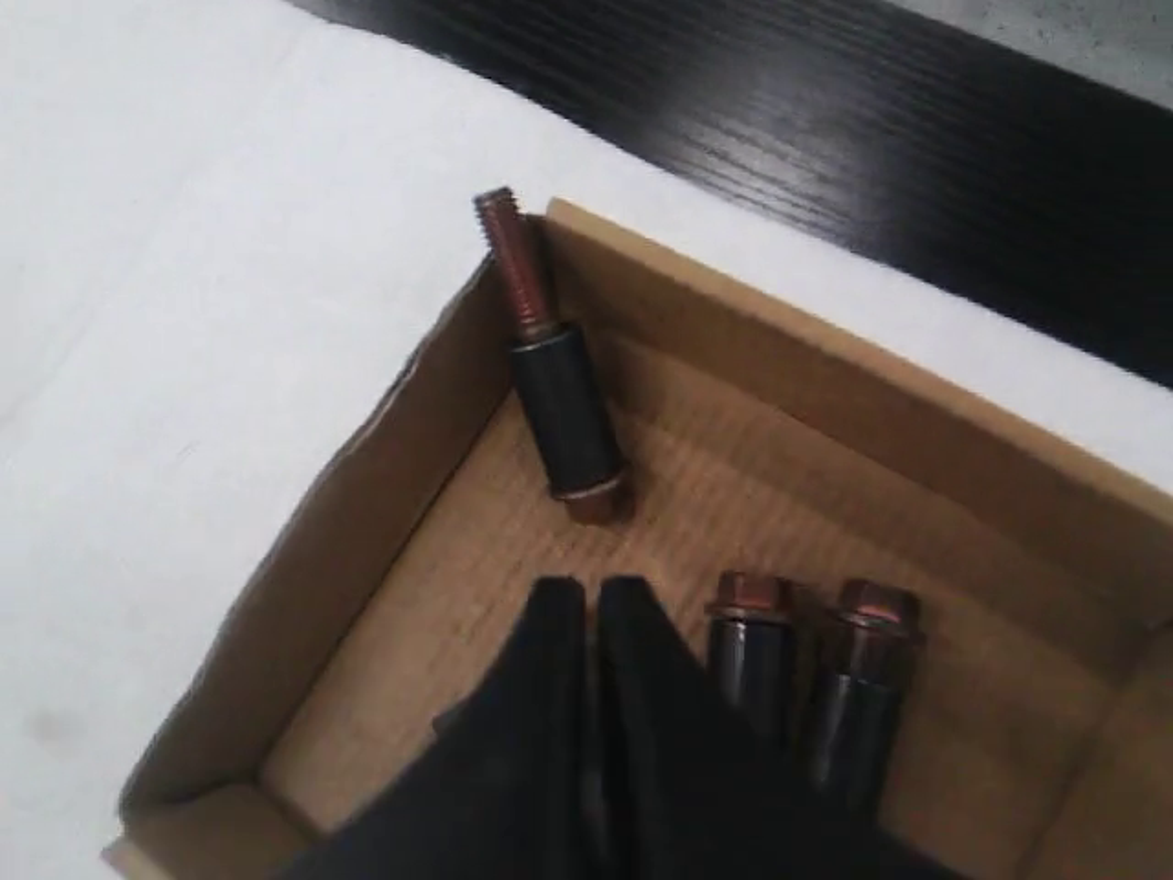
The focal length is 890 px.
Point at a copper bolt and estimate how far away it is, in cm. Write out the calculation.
Pixel: (506, 230)
Opposite edges: (493, 192), (542, 338)
Size in pixels = sqrt((542 - 493)^2 + (338 - 192)^2) = 154 px
True size: about 3.5 cm
Distance from the camera = focal length * true size / size in pixels = 890 * 3.5 / 154 = 20.2 cm
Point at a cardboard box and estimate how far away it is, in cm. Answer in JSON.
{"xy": [800, 453], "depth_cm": 21.8}
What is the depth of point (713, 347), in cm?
20.9
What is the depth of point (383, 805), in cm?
6.9
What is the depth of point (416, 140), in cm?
25.9
